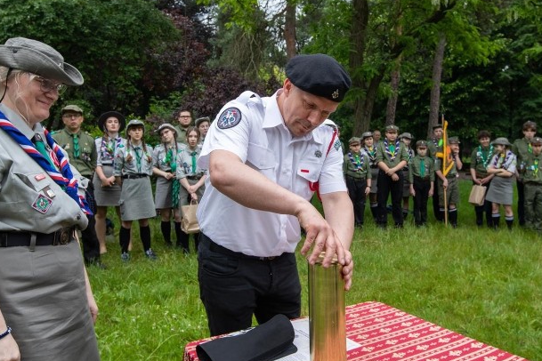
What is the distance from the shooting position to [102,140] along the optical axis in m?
7.91

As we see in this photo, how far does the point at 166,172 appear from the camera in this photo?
27.4 ft

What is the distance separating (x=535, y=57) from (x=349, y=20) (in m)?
3.74

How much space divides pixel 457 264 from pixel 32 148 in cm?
604

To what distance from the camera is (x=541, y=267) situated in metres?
6.84

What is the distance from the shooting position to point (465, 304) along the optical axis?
542cm

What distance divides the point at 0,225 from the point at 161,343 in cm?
278

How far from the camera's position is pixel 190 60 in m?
16.5

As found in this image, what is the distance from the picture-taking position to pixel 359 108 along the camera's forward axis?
11246 mm

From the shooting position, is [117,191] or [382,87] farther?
[382,87]

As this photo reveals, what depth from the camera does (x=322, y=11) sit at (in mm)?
16131

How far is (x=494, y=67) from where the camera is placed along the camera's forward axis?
2291cm

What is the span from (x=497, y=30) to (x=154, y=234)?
19849 millimetres

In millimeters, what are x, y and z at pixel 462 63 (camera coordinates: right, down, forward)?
(7184, -4398, 19663)

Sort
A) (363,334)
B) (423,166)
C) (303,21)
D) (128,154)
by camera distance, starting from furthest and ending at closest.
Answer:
(303,21) > (423,166) > (128,154) > (363,334)

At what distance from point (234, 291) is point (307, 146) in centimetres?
71

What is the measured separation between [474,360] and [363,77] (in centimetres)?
863

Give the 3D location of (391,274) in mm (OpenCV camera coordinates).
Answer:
(1456, 1135, 6414)

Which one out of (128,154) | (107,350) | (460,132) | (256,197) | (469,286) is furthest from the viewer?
(460,132)

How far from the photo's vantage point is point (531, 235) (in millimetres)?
9023

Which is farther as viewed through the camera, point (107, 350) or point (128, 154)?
point (128, 154)

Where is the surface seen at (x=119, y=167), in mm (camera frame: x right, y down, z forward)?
(-2235, -193, 7823)

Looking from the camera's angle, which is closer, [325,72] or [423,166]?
[325,72]
